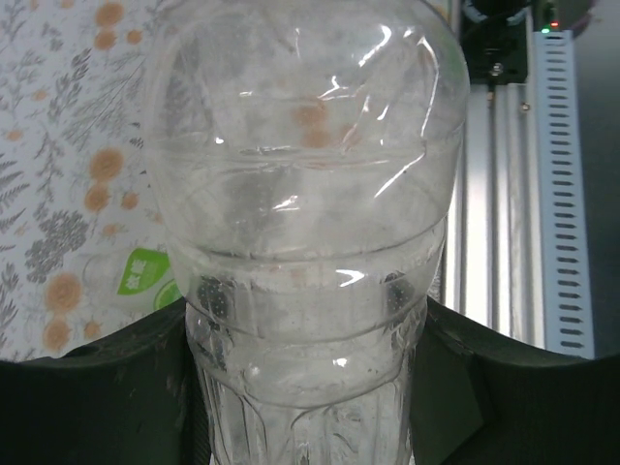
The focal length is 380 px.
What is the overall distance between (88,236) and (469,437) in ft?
1.408

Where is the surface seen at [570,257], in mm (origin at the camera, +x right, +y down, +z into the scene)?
(248, 23, 354)

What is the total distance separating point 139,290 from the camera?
0.326 metres

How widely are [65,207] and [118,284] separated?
0.154 meters

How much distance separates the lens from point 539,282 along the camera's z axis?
351 mm

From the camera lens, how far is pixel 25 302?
39.3cm

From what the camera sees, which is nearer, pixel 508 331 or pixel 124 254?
pixel 508 331

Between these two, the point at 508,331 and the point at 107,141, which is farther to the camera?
the point at 107,141

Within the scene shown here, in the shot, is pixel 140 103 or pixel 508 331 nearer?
pixel 508 331

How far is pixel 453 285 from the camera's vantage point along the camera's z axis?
35.8 centimetres

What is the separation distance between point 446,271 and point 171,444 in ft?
1.048

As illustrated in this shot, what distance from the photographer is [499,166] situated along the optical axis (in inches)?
15.14

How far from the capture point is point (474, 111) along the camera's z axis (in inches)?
15.85

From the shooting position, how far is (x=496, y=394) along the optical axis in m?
0.058

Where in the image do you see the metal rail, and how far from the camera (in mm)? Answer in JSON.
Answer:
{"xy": [504, 194], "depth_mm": 376}

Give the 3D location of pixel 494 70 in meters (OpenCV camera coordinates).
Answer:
(0.202, -0.175, 0.404)

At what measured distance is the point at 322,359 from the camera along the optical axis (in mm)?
75
